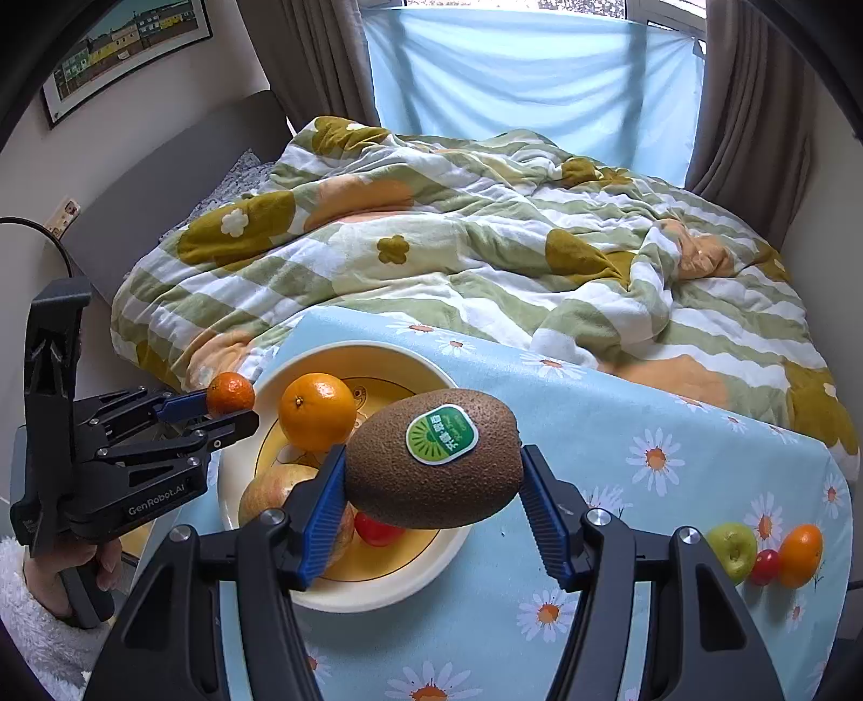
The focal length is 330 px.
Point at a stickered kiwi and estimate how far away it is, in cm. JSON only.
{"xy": [435, 467], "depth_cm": 9.3}
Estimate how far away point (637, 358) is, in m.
0.449
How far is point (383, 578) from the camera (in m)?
0.182
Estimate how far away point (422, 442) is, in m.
0.097
